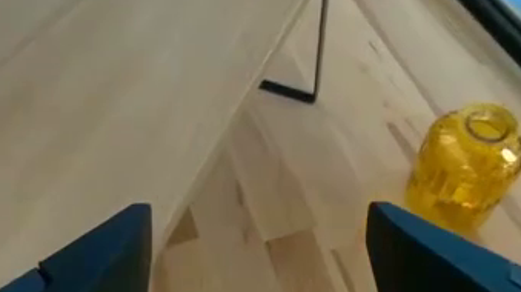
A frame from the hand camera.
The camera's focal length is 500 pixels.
Operator: Left or right of the gripper: the yellow vase at 472,152?
A. right B. left
Robot: A
Operator: Distance the end effector must still advance to draw level with the yellow vase at 472,152?
A. 33.5 centimetres B. 5.5 centimetres C. 10.1 centimetres D. 18.4 centimetres
Robot: D
